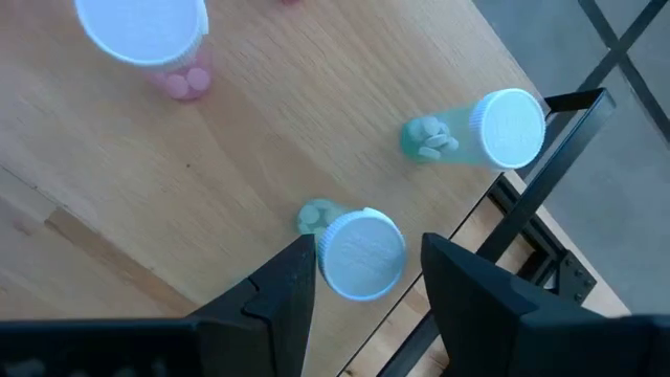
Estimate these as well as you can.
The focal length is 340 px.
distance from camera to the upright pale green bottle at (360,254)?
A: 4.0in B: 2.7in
A
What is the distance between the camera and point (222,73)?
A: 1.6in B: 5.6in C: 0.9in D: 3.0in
B
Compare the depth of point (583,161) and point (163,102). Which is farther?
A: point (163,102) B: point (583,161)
B
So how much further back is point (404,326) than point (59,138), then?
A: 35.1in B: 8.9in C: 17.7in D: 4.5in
B
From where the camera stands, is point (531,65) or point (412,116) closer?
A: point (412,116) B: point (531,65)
A
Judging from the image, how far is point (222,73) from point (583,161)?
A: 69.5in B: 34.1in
A
